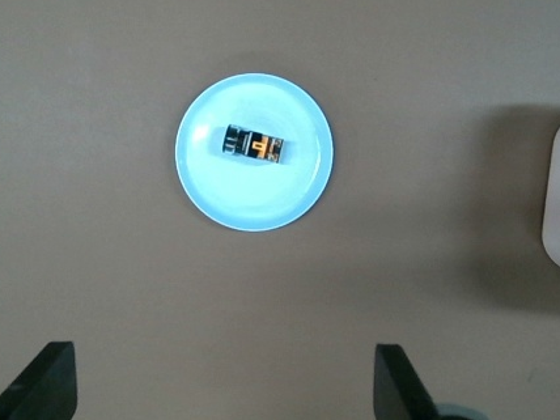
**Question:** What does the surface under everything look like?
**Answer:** Plain, smooth grey-brown

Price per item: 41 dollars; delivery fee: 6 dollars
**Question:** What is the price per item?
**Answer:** 41 dollars

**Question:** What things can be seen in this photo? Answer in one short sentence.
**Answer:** A light blue plate with a small black and orange cylinder on it, part of a white object at the right edge, and dark gripper fingers at the bottom.

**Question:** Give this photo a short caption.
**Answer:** Small object on a round plate

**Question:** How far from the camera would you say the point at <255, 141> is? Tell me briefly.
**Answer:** Around 57.2 cm.

